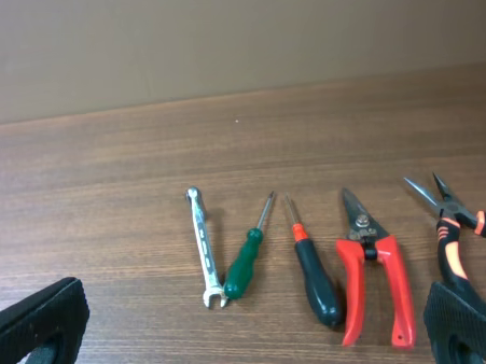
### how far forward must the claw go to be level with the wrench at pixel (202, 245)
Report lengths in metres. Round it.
0.19

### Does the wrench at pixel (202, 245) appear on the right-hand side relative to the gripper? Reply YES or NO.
NO

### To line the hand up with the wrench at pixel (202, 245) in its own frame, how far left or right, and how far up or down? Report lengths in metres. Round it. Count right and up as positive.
(-0.05, -0.12)

